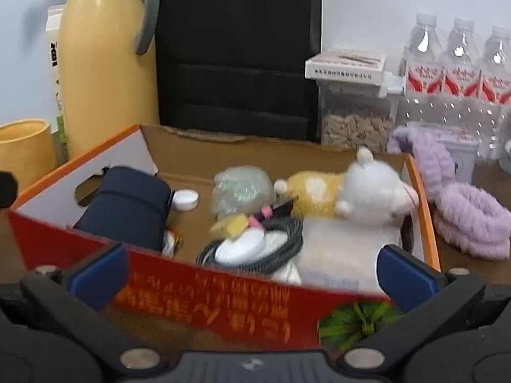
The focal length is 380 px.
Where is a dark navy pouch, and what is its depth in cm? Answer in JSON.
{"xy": [131, 207], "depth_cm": 31.1}
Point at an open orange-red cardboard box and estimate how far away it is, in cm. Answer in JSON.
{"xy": [233, 305], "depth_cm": 22.7}
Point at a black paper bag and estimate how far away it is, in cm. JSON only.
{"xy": [237, 27], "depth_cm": 52.8}
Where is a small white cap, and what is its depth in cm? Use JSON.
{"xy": [185, 198], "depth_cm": 42.3}
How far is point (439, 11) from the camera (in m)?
0.53
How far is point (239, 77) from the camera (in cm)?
54.9
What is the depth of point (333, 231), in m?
0.30
